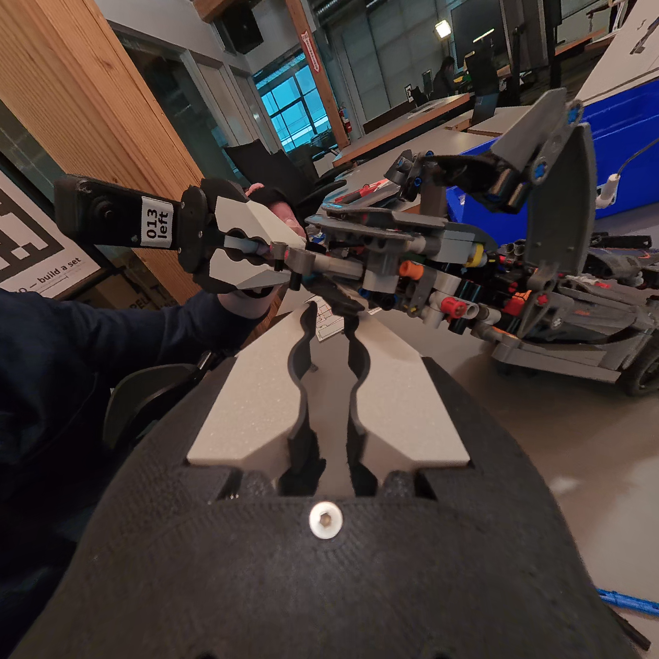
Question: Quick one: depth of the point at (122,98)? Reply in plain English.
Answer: The point at (122,98) appears at a camera distance of 50.8 cm.

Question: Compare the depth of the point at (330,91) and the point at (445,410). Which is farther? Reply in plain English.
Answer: Of the pair the point at (330,91) and the point at (445,410), the one farther out is the point at (330,91).

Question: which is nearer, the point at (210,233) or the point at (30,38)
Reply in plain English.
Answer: Of the point at (30,38) and the point at (210,233), the one nearer the lens is the point at (210,233).

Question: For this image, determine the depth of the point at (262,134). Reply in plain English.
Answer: The camera sees the point at (262,134) at a depth of 499.5 cm.

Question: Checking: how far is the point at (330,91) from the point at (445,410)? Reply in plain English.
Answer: The vector from the point at (330,91) to the point at (445,410) has a length of 528.0 cm.

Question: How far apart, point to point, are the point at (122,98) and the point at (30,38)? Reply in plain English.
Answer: From the point at (122,98) to the point at (30,38) it is 11.7 cm.

